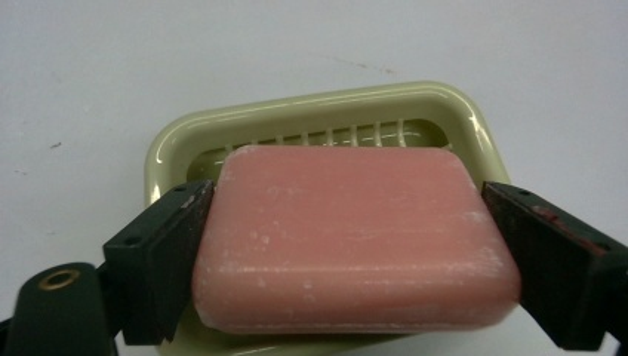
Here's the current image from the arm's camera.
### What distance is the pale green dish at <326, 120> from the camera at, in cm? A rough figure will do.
12 centimetres

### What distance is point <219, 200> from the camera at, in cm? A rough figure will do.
8 centimetres

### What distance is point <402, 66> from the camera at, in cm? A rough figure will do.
17 centimetres

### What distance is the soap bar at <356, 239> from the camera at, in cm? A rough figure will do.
7 centimetres

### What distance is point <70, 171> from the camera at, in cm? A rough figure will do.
14 centimetres

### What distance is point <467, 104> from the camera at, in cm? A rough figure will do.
12 centimetres

